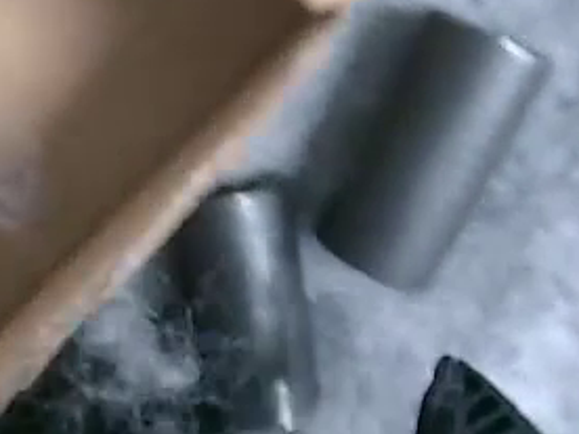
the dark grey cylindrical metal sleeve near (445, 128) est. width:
16 millimeters
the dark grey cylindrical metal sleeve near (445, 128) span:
34 millimeters
